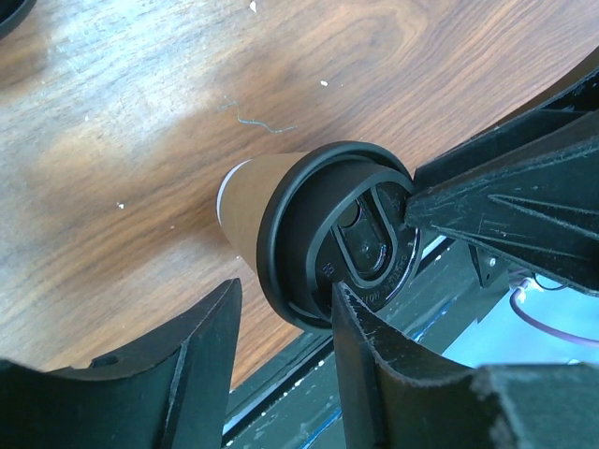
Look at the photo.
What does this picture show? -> Black gripper fingers surround a brown paper cup with a black lid on a wood-grain surface, with a dark green strip alongside.
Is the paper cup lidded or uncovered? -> Lidded
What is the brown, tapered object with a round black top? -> A disposable cup with a lid
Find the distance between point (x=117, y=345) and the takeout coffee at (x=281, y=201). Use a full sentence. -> The segment joining point (x=117, y=345) and the takeout coffee at (x=281, y=201) has a length of 148 millimetres.
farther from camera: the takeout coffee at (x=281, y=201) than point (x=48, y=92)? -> no
